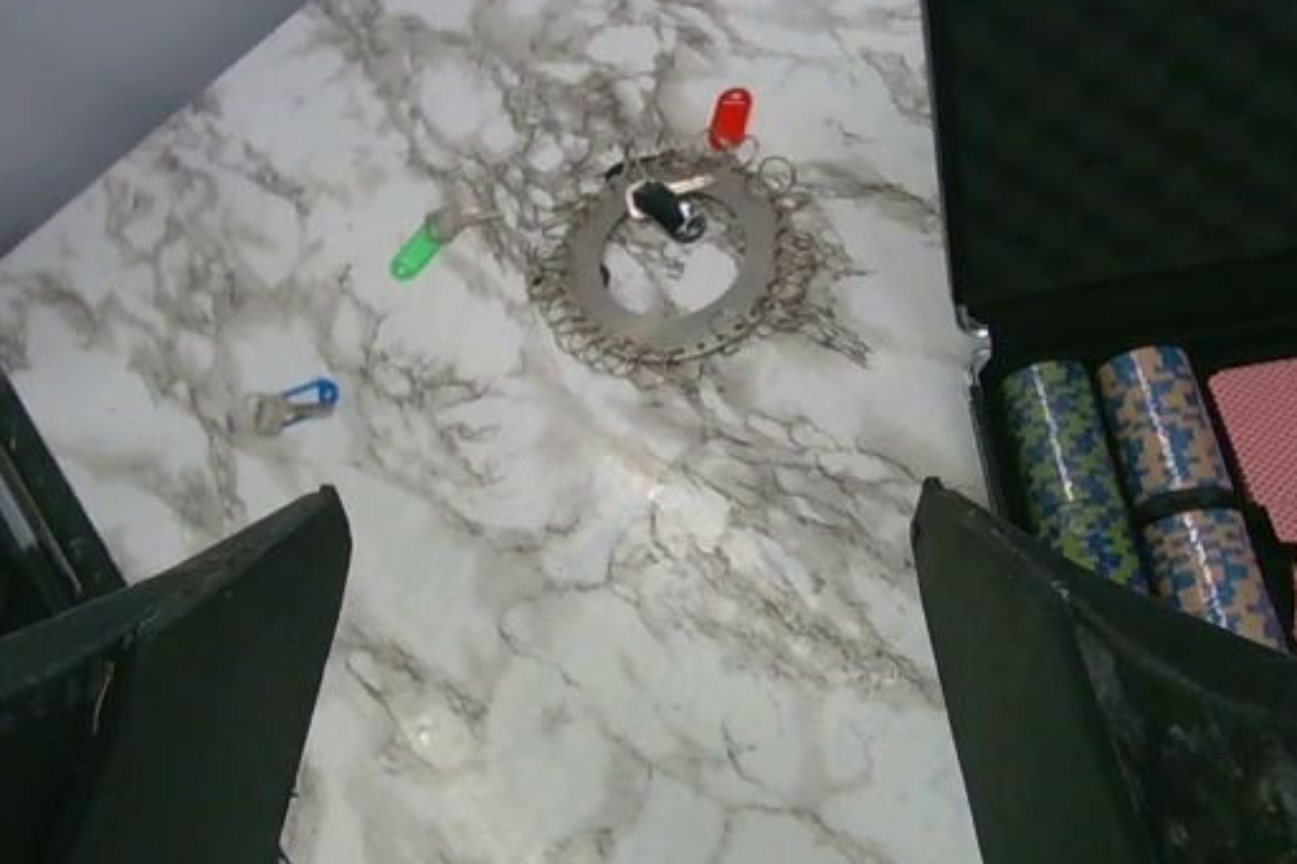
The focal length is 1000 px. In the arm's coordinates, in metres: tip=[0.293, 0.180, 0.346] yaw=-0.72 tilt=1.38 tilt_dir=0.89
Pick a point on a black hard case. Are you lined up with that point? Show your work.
Black hard case: pixel (1202, 1)
Going straight down, the gripper lands at: (833, 782)
Gap right in the picture ≈ 0.178 m
Gap up in the picture ≈ 0.249 m
Picture right, in the arm's axes = (cos(yaw), sin(yaw)) = (cos(-0.72), sin(-0.72)) = (0.752, -0.659)
Picture up, in the arm's axes = (-sin(yaw), cos(yaw)) = (0.659, 0.752)
Move = gap right · picture right + gap up · picture up = 0.178 · (0.752, -0.659) + 0.249 · (0.659, 0.752) = (0.298, 0.070) m
Target = tip + move = (0.293, 0.180) + (0.298, 0.070) = (0.591, 0.250) m
Length of the move = √(0.298² + 0.070²) = 0.306 m
Lined up (within 0.02 m)? 0.306 ≥ 0.02, so no
